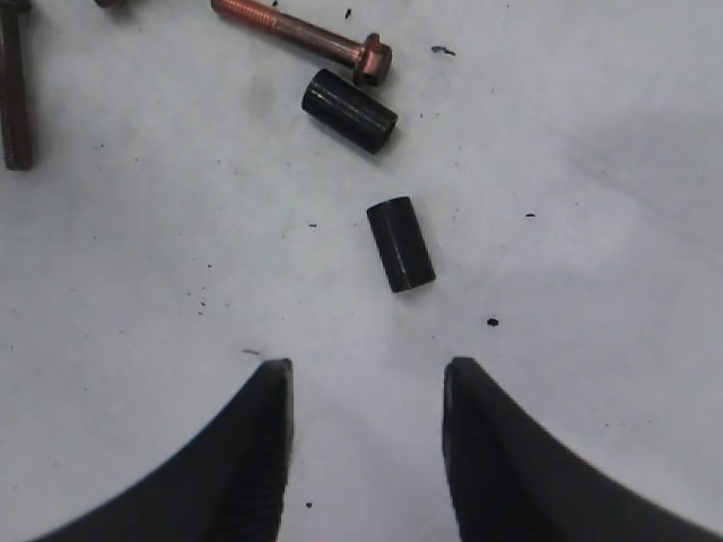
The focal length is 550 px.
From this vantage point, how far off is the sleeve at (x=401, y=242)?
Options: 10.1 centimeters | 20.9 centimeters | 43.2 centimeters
20.9 centimeters
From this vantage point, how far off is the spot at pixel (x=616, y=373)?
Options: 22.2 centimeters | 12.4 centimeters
22.2 centimeters
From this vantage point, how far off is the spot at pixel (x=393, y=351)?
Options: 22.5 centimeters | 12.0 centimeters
22.5 centimeters
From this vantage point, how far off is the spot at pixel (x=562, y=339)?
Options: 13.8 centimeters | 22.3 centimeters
22.3 centimeters
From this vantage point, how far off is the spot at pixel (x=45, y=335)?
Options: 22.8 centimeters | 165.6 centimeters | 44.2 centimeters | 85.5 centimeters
22.8 centimeters
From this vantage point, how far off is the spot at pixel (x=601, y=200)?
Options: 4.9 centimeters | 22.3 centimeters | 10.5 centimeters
22.3 centimeters
